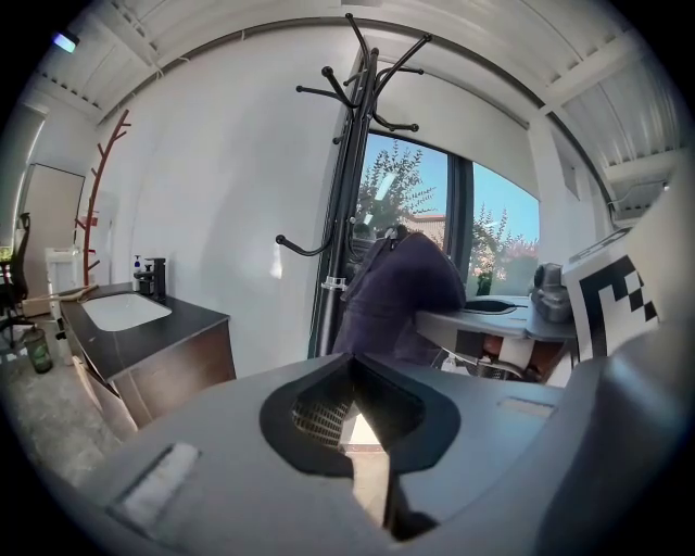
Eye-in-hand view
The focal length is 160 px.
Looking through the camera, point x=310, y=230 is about 53 centimeters away.
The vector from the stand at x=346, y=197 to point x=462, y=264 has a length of 82 centimeters.
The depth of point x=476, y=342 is 10 centimeters.
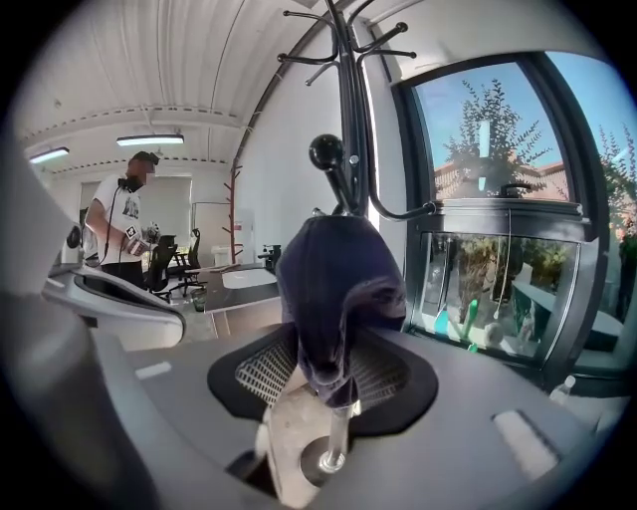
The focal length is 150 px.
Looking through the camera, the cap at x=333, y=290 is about 10 centimeters away.
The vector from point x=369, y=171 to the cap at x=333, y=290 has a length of 16 centimeters.
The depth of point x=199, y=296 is 215 centimeters.
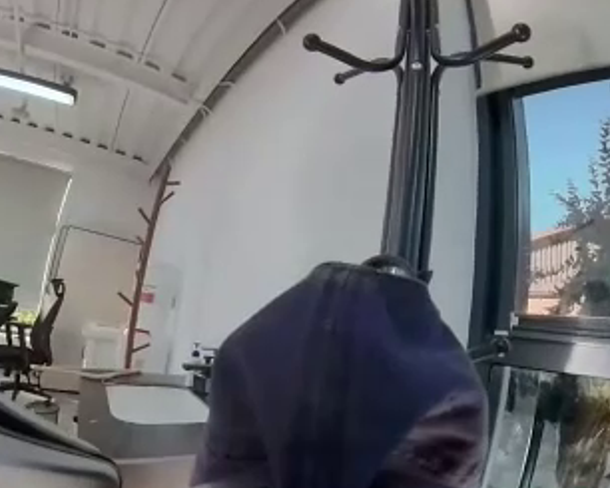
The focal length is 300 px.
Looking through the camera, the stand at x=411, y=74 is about 32 centimeters away.
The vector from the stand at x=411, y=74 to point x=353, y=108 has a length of 59 centimeters.
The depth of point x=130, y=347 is 119 centimeters.
